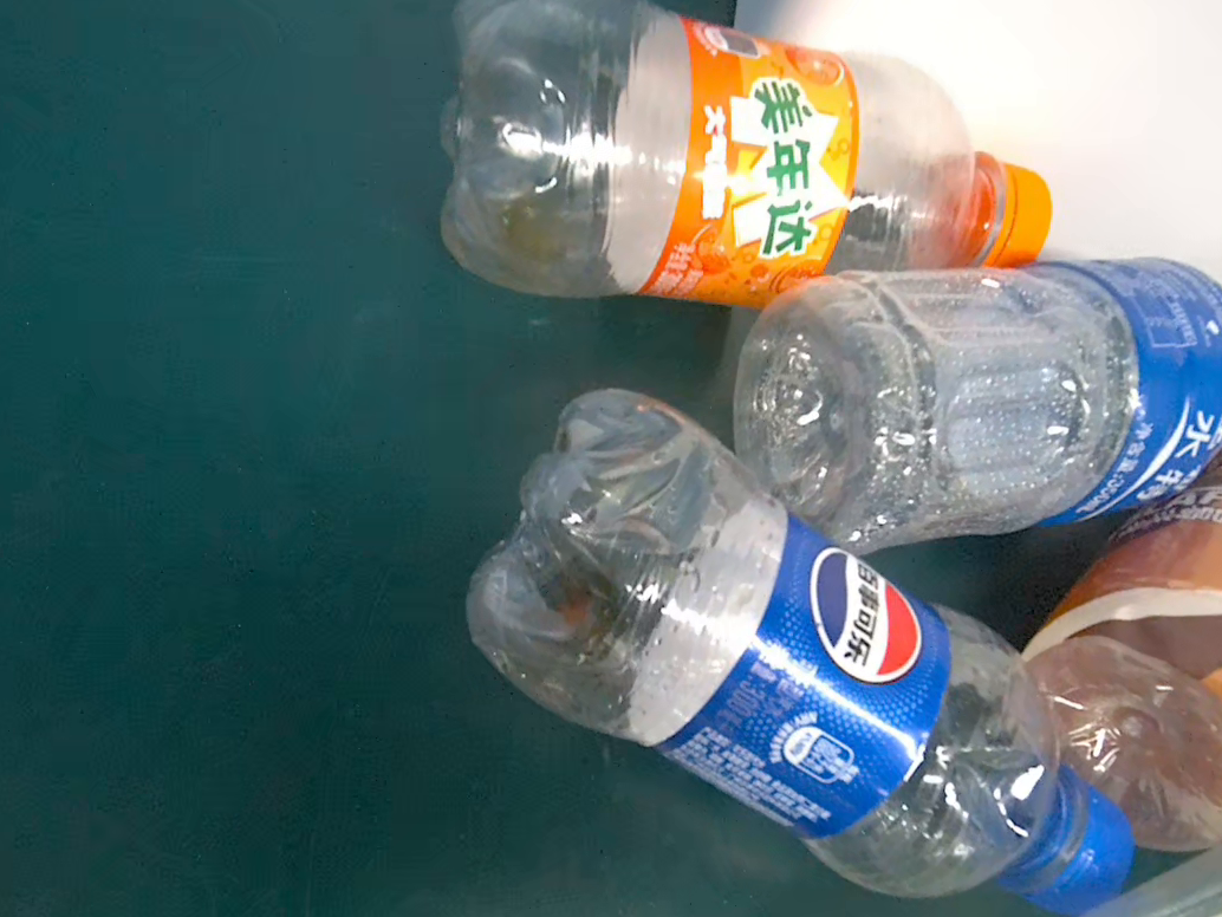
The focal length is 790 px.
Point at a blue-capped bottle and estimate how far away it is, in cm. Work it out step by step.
Location: (669, 611)
Endpoints: (736, 799), (889, 581)
Apparent size = √((889 - 736)² + (799 - 581)²) = 266 px
True size ≈ 4.9 cm
Distance = focal length × true size / apparent size = 790 × 4.9 / 266 = 14.6 cm
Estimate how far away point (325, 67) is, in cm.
20.1
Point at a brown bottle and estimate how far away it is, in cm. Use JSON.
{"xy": [1181, 656], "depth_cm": 17.0}
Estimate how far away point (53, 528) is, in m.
0.16
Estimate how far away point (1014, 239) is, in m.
0.20
